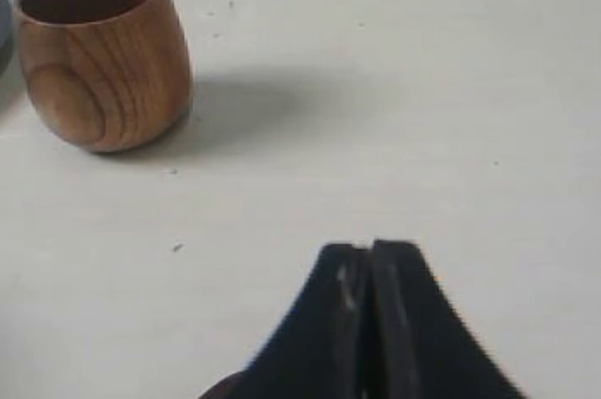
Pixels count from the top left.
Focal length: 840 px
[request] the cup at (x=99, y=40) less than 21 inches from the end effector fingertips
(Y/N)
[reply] Y
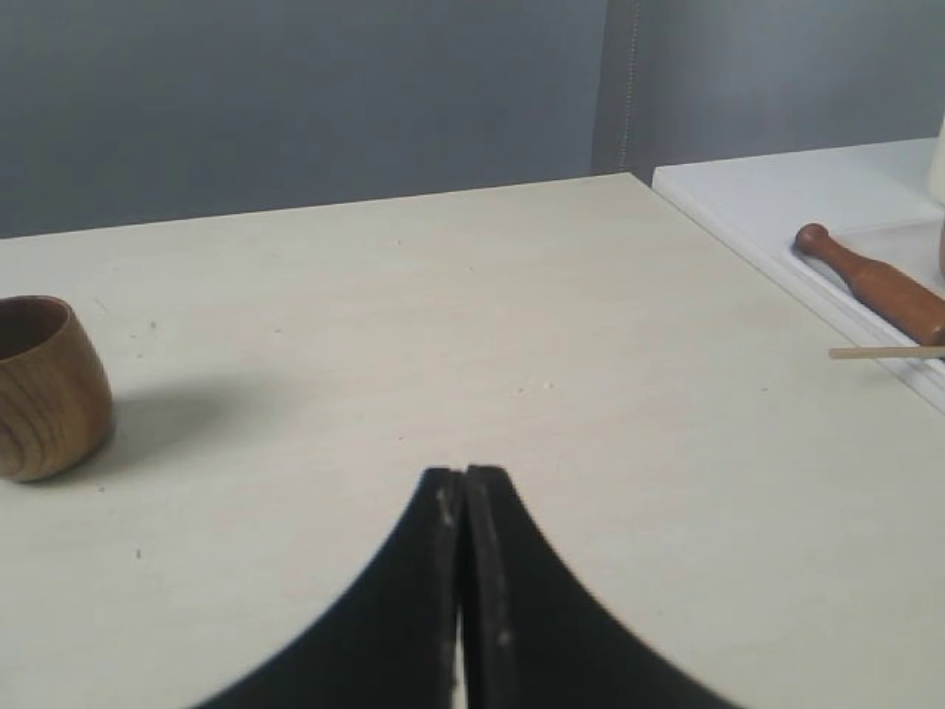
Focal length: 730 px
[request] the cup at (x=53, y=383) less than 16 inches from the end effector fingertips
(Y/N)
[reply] Y
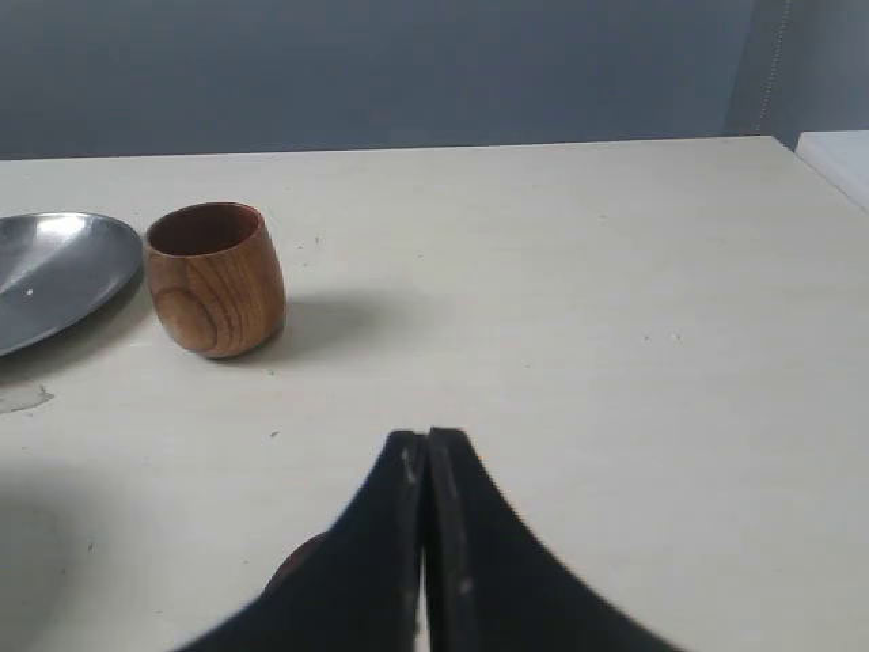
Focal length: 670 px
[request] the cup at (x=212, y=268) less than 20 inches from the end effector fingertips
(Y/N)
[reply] Y
